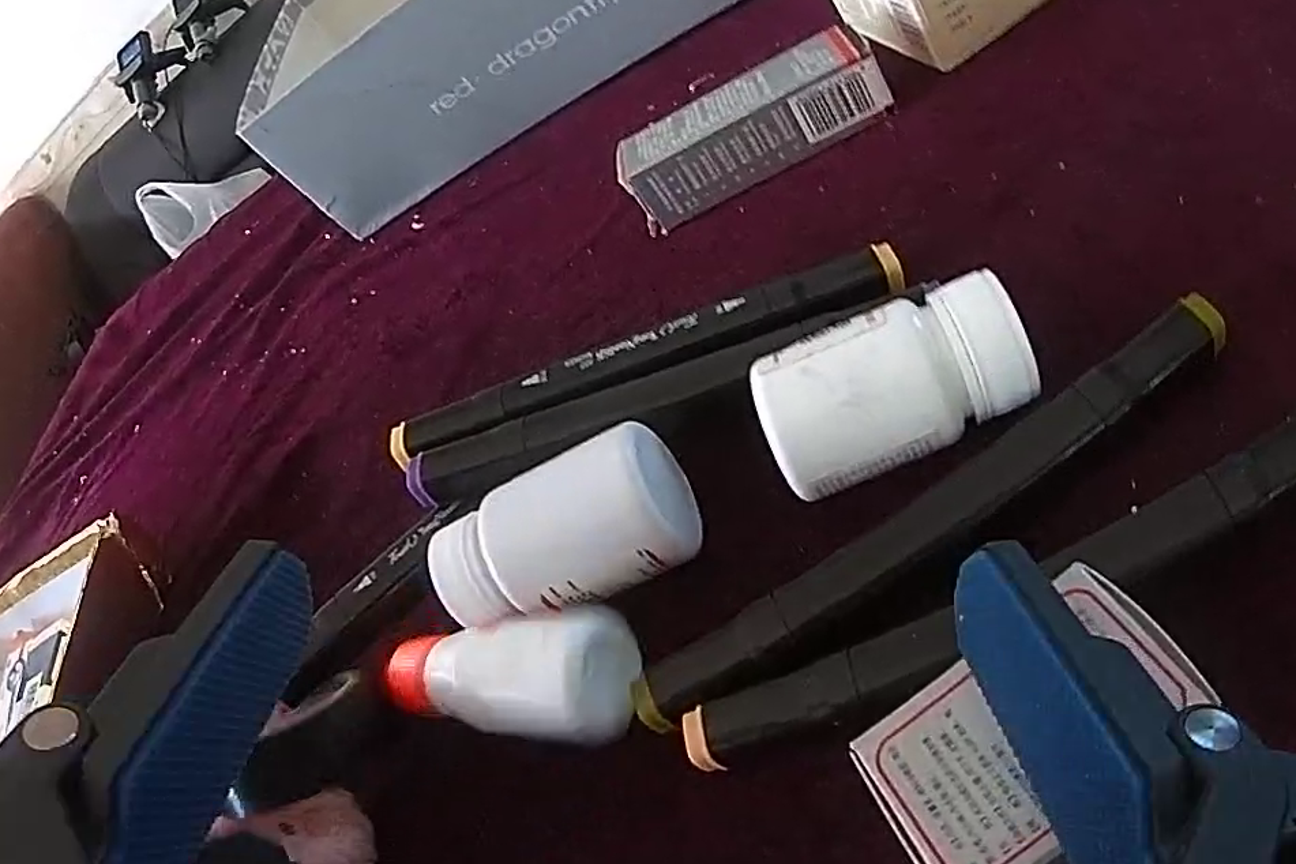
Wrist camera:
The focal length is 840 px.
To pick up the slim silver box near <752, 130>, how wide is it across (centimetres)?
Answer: 3.5 centimetres.
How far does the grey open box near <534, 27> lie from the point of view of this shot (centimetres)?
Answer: 36.7 centimetres.
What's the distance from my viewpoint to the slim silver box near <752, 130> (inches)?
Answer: 10.4 inches.
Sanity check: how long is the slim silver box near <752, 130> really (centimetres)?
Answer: 9.1 centimetres.
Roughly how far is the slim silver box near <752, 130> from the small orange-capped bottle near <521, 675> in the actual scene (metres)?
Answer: 0.179 metres.
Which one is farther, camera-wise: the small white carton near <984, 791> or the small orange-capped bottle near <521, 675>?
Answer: The small orange-capped bottle.
